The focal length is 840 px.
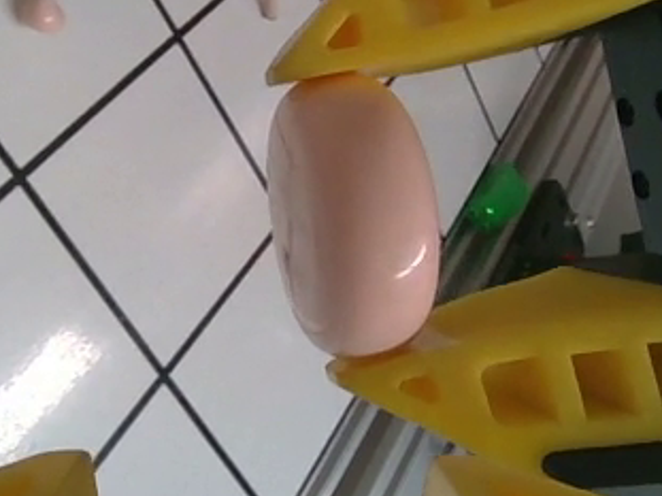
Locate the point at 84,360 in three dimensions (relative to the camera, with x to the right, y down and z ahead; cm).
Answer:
(-9.1, 4.2, 30.7)

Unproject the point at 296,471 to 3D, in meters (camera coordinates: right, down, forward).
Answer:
(-0.017, 0.103, 0.399)

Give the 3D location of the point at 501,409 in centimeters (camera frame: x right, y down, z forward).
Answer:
(2.7, 2.6, 14.2)

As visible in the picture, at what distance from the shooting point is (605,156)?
0.714 meters

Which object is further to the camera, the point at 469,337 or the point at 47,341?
the point at 47,341

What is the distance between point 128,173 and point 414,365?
215 millimetres

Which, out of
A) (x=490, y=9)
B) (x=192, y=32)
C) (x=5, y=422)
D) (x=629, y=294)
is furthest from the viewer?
(x=192, y=32)

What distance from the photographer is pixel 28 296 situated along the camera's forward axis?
0.951 feet

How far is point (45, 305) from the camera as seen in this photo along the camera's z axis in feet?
0.969

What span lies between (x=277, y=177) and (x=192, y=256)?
0.220 m

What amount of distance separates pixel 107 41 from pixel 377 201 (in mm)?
227

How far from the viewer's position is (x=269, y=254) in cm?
38.9

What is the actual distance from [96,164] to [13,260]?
2.01 inches

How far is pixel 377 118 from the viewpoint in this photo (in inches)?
5.11

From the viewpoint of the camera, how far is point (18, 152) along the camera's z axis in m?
0.288

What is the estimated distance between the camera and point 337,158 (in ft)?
0.420

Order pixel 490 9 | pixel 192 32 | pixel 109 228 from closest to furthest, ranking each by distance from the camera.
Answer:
pixel 490 9
pixel 109 228
pixel 192 32

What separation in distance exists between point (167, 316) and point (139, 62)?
0.103m

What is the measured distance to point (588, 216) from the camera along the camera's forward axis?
0.679m

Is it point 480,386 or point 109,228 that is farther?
point 109,228

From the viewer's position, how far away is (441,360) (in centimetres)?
13.9

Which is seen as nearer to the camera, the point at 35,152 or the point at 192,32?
the point at 35,152

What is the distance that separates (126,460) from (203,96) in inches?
6.04
